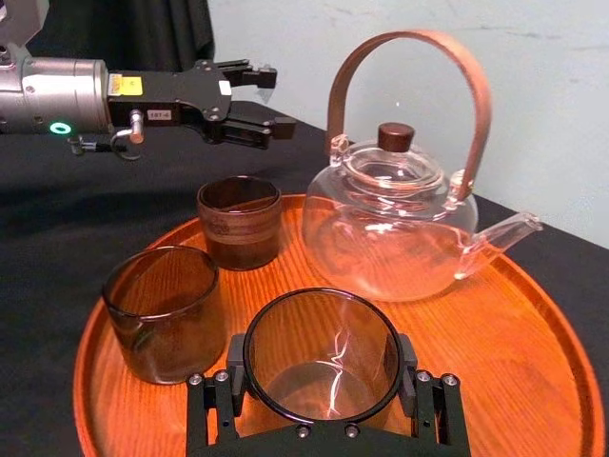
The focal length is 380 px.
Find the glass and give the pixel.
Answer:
(323,357)

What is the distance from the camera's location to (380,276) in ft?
0.898

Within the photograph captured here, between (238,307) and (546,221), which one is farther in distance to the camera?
(546,221)

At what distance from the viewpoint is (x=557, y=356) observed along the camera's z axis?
0.816ft

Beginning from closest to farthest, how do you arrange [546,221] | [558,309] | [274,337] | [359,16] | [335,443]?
1. [335,443]
2. [274,337]
3. [558,309]
4. [546,221]
5. [359,16]

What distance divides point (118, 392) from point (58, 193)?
324mm

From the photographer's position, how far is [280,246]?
1.167ft

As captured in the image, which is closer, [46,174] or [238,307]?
[238,307]

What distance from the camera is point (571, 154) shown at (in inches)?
14.81

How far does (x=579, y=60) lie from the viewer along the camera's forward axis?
1.144 feet

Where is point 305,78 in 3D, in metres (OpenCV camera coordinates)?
(-0.002, -0.279, 0.669)

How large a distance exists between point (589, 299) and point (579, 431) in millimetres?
138

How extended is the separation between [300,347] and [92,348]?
5.63 inches

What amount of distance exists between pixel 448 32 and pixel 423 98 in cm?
8.0

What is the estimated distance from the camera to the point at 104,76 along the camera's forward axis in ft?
0.956

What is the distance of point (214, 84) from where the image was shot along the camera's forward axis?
1.064 ft

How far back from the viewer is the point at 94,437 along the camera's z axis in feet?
0.628

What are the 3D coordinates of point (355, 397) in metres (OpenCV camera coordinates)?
(0.024, 0.081, 0.185)
